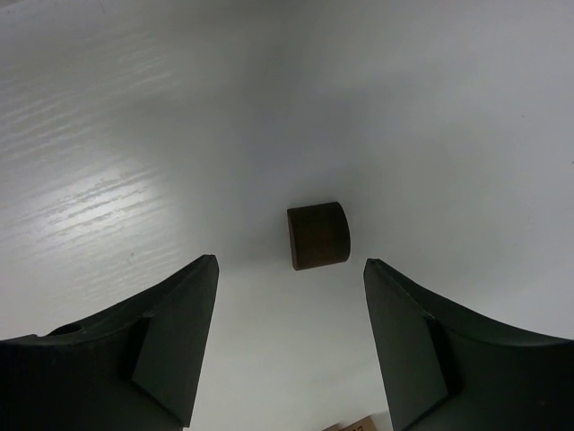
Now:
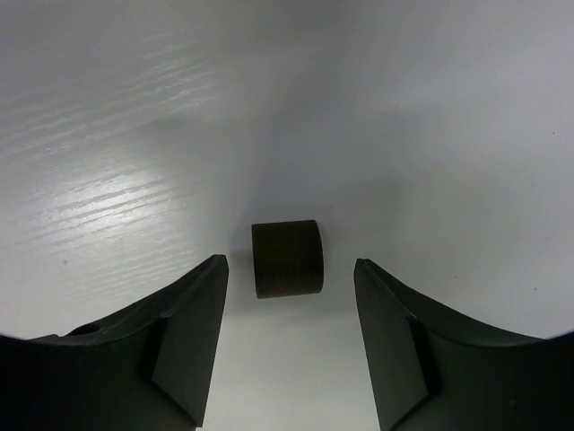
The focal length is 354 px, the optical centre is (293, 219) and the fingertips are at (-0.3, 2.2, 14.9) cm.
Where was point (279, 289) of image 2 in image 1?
[314, 260]
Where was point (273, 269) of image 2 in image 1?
[311, 244]
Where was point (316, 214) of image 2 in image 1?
[334, 193]
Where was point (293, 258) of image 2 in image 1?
[326, 234]
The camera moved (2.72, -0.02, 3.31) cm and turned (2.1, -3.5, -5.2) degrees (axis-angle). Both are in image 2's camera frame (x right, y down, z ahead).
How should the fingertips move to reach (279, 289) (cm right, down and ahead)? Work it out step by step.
Match in image 1: (314, 260)
Lens distortion: small
Without the rotation = (314, 260) rotated by (-2.1, 3.5, 5.2) degrees = (331, 276)
Shift in x = 331 - 279 = 52 px
Pixels from centre = 331 - 293 = 38 px
Depth = (focal length * move right - pixels from centre * move ahead) / shift = (354 * 2.72 - 38 * 3.31) / 52 = (962.88 - 125.78) / 52 = 837.1 / 52 = 16.1 cm
Right of the camera = (x - centre x) * depth / focal length = (279 - 293) * 16.1 / 354 = -0.6 cm
Down from the camera = (y - centre y) * depth / focal length = (289 - 219) * 16.1 / 354 = 3.2 cm
From the fingertips = (right, down, depth) - fingertips = (-0.6, 3.2, 16.1) - (-0.3, 2.2, 14.9) = (-0.3, 1.0, 1.2) cm
Between the fingers? maybe
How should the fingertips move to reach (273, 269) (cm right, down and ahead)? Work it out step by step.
Match in image 1: (311, 244)
Lens distortion: small
Without the rotation = (311, 244) rotated by (-2.1, 3.5, 5.2) degrees = (330, 260)
Shift in x = 330 - 273 = 57 px
Pixels from centre = 330 - 293 = 37 px
Depth = (focal length * move right - pixels from centre * move ahead) / shift = (354 * 2.72 - 37 * 3.31) / 57 = (962.88 - 122.47) / 57 = 840.41 / 57 = 14.7 cm
Right of the camera = (x - centre x) * depth / focal length = (273 - 293) * 14.7 / 354 = -0.8 cm
Down from the camera = (y - centre y) * depth / focal length = (269 - 219) * 14.7 / 354 = 2.1 cm
From the fingertips = (right, down, depth) - fingertips = (-0.8, 2.1, 14.7) - (-0.3, 2.2, 14.9) = (-0.5, -0.1, -0.2) cm
Between the fingers? yes
